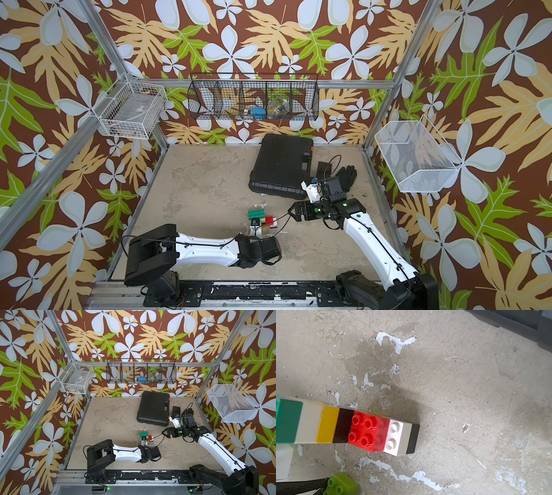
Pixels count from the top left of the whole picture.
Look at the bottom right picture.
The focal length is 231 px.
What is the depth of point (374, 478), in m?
0.285
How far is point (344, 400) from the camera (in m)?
0.320
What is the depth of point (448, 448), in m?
0.247
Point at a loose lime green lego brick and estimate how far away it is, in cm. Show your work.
Position in the image: (341, 485)
Endpoints: (324, 491), (355, 481)
Span in the image = sqrt((355 - 324)^2 + (491 - 481)^2) = 33 px
Physical span: about 4.0 cm
Depth = focal length * physical span / span in the image = 231 * 4.0 / 33 = 28.0 cm
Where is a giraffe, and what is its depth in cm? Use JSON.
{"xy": [322, 424], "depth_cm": 20.2}
